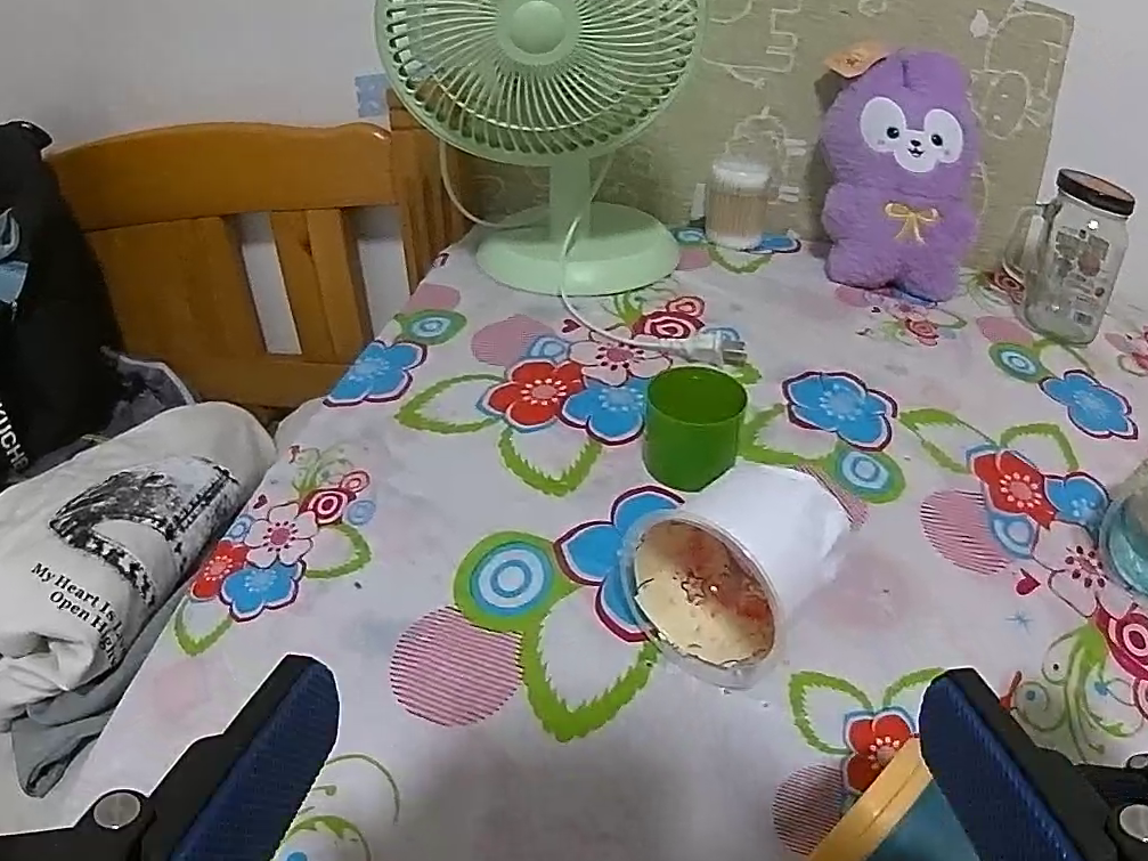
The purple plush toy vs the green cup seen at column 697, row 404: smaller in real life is the green cup.
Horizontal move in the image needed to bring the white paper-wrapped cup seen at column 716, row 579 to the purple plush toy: right.
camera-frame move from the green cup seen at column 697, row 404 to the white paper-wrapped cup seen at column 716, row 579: 0.1 inches to the right, 3.3 inches down and 2.6 inches back
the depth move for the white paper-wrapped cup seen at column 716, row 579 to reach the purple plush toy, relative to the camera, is farther
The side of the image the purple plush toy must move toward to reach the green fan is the left.
